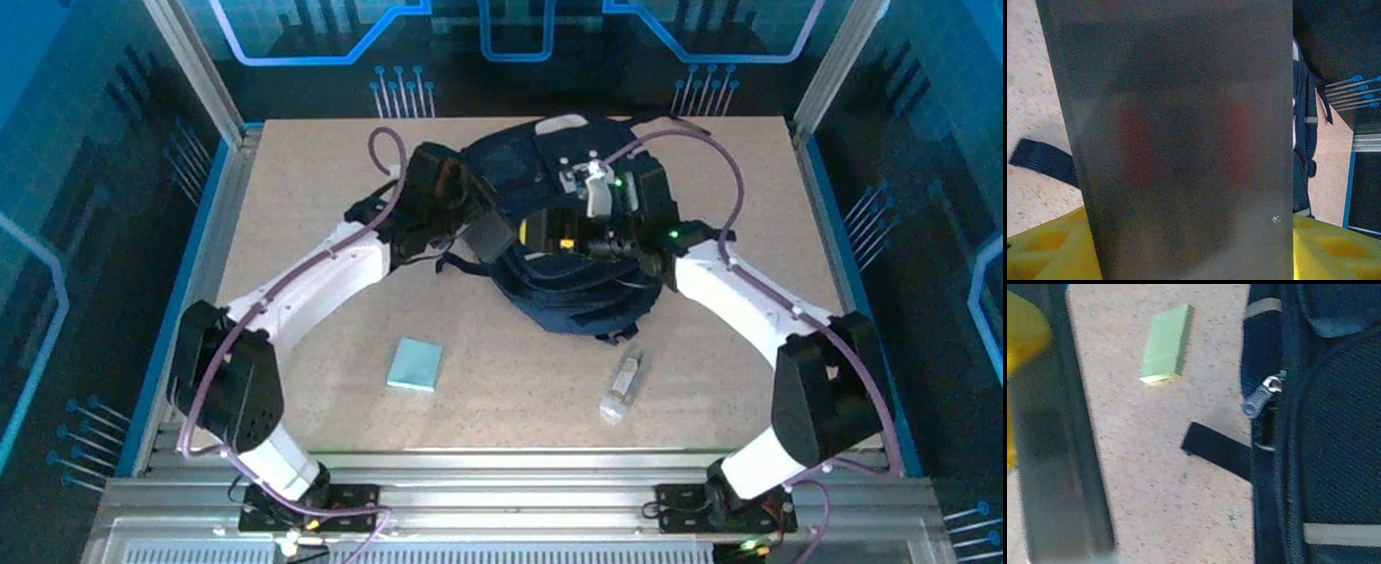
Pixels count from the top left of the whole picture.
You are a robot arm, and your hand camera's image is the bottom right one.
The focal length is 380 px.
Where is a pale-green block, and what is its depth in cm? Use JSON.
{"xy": [1167, 343], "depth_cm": 39.5}
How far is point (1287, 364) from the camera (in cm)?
22.9
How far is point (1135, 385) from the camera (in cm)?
43.0
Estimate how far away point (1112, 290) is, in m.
0.519
